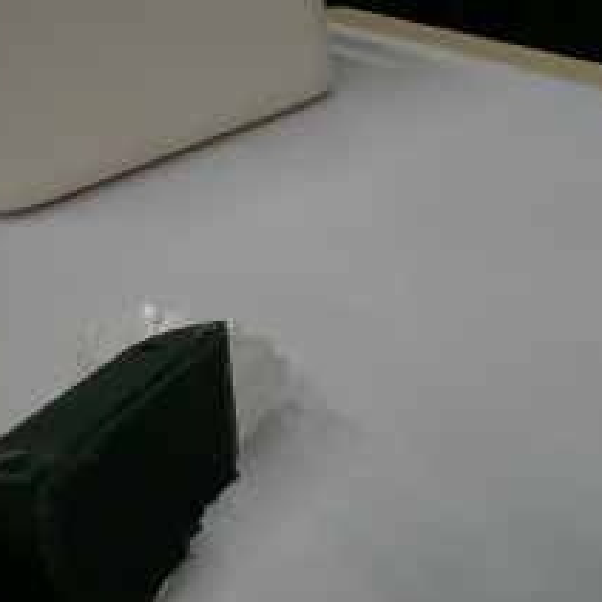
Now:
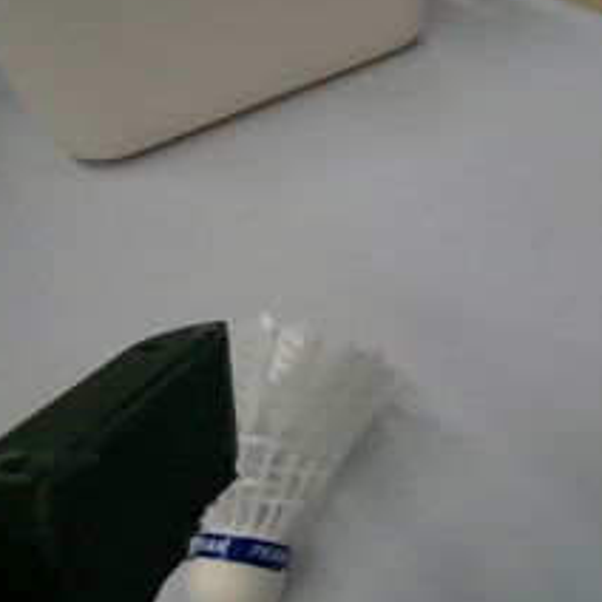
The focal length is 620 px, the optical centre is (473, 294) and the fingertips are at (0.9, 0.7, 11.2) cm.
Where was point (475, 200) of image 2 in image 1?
[381, 224]
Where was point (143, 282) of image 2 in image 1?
[47, 316]
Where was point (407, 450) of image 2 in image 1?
[306, 444]
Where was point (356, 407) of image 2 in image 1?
[260, 404]
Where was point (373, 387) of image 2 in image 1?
[274, 387]
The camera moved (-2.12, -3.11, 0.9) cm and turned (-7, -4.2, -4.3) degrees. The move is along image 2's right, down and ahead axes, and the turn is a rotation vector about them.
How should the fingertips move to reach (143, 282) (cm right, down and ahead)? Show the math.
Match in image 1: (47, 316)
Lens distortion: small
With the camera's turn undone = (47, 316) rotated by (7, 4.2, 4.3) degrees = (111, 212)
Parallax in y = 212 - 282 = -70 px
Pixels from centre = 212 - 294 = -82 px
Depth = (focal length · move down - pixels from centre · move ahead) / parallax = (620 · (-3.11) - (-82) · 0.9) / (-70) = (-1928.2 - (-73.8)) / (-70) = -1854.4 / (-70) = 26.5 cm
Right of the camera = (x - centre x) · depth / focal length = (143 - 473) · 26.5 / 620 = -14.1 cm
Down from the camera = (y - centre y) · depth / focal length = (282 - 294) · 26.5 / 620 = -0.5 cm
From the fingertips = (right, down, depth) - fingertips = (-14.1, -0.5, 26.5) - (0.9, 0.7, 11.2) = (-15.0, -1.2, 15.3) cm
Is that point where the fingertips would close? no
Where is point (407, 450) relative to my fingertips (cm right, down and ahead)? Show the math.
Match in image 1: (306, 444)
Lens distortion: small
With the camera's turn undone = (306, 444) rotated by (7, 4.2, 4.3) degrees = (349, 353)
Parallax in y = 353 - 450 = -97 px
Pixels from centre = 353 - 294 = 59 px
Depth = (focal length · move down - pixels from centre · move ahead) / parallax = (620 · (-3.11) - 59 · 0.9) / (-97) = (-1928.2 - 53.1) / (-97) = -1981.3 / (-97) = 20.4 cm
Right of the camera = (x - centre x) · depth / focal length = (407 - 473) · 20.4 / 620 = -2.2 cm
Down from the camera = (y - centre y) · depth / focal length = (450 - 294) · 20.4 / 620 = 5.1 cm
From the fingertips = (right, down, depth) - fingertips = (-2.2, 5.1, 20.4) - (0.9, 0.7, 11.2) = (-3.1, 4.4, 9.2) cm
Is that point where the fingertips would close? no
